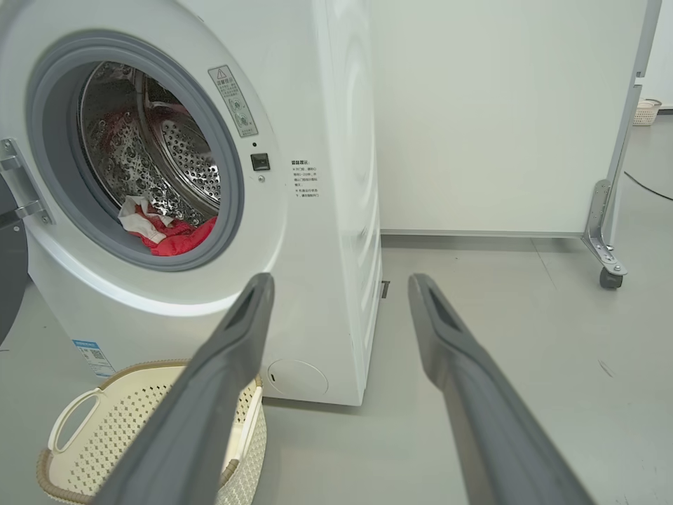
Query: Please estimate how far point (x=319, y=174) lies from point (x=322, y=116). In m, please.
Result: Roughly 0.063 m.
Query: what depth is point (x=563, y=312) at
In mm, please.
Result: Roughly 836 mm.
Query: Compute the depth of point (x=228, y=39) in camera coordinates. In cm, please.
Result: It's 36.2 cm away.
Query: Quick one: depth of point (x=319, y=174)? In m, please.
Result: Close to 0.416 m.
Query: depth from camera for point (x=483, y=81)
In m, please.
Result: Its depth is about 0.857 m.
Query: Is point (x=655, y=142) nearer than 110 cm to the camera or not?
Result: No.
